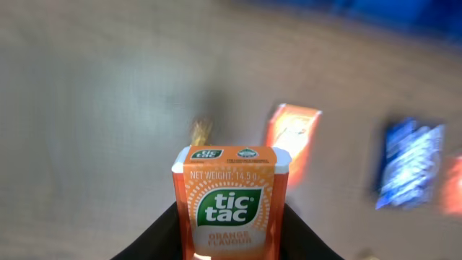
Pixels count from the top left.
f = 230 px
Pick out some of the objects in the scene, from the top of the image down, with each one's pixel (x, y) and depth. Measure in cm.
gold wrapped candy: [201, 127]; 19.3 cm
orange packet: [291, 128]; 20.0 cm
blue shiny packet: [410, 167]; 21.6 cm

